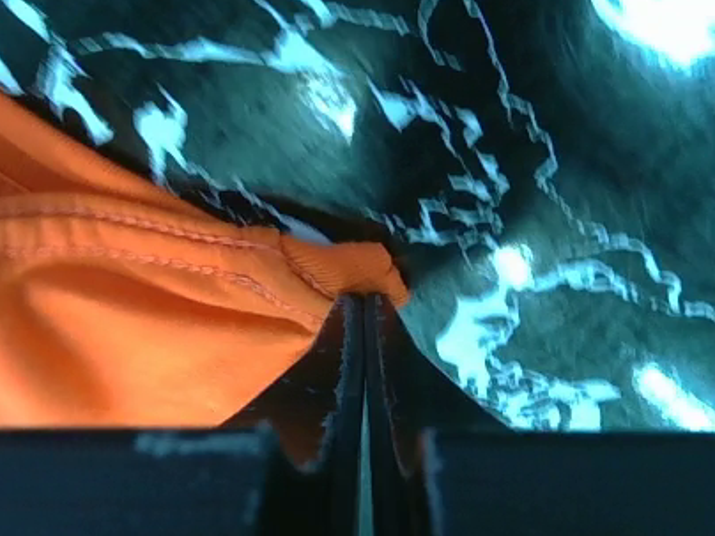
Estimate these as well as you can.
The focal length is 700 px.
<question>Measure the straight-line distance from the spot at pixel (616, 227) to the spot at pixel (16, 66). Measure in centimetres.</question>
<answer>12.1</answer>
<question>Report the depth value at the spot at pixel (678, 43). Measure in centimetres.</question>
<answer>11.0</answer>
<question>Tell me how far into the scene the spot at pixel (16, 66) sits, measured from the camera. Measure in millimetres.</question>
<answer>135</answer>
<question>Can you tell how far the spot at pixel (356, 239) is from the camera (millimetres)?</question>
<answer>145</answer>
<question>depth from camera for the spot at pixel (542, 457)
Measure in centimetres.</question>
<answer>3.4</answer>
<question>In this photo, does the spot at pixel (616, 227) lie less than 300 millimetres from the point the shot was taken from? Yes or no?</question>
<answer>Yes.</answer>
